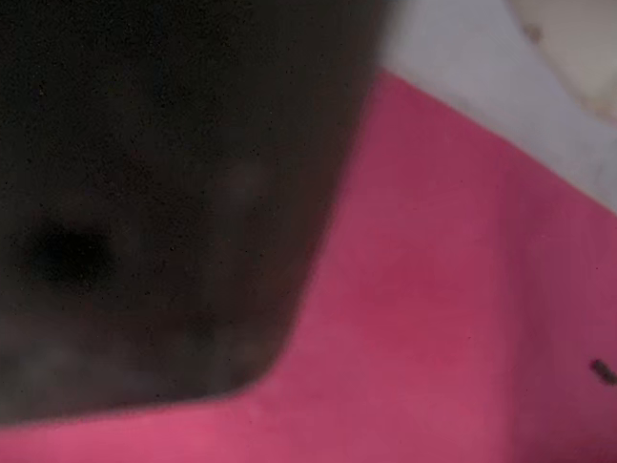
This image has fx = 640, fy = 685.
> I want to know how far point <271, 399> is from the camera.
11.5 cm
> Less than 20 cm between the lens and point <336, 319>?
yes
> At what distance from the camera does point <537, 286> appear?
12.3 cm
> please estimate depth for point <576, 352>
12.2 cm
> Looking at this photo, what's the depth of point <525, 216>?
12.5 cm
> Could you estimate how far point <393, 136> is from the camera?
12.4 cm
